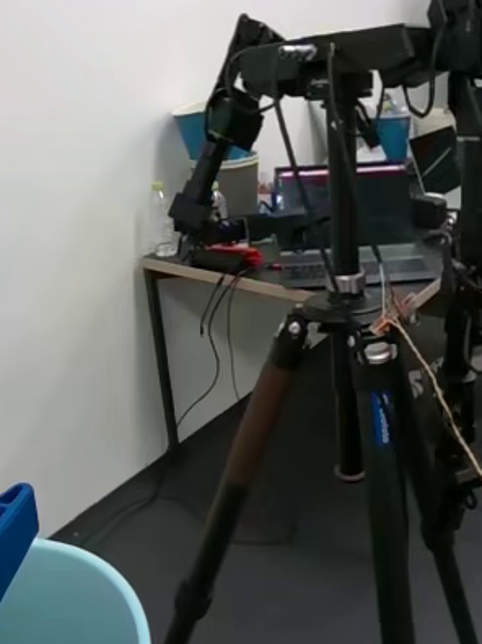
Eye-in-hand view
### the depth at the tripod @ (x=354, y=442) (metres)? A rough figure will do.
Around 0.78 metres.

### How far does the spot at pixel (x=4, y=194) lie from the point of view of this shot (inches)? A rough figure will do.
The spot at pixel (x=4, y=194) sits about 57 inches away.

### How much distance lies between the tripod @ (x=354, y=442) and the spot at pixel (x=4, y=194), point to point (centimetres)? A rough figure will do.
My estimate is 104 centimetres.

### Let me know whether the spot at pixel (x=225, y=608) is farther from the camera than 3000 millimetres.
no

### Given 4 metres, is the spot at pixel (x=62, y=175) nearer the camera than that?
yes

